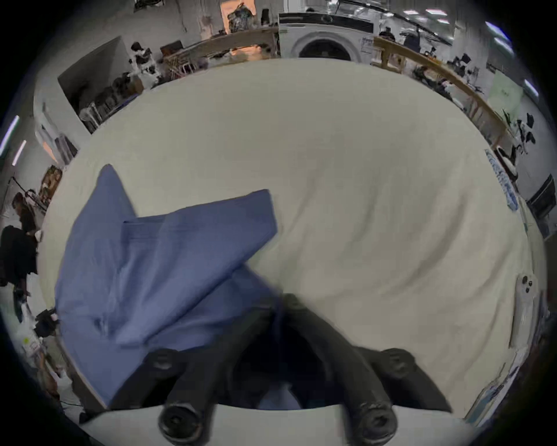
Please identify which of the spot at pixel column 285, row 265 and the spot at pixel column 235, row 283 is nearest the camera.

The nearer one is the spot at pixel column 285, row 265.

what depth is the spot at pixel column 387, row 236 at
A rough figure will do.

Estimated at 5 inches.

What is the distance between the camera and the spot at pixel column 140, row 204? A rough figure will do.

Looks like 6 inches.

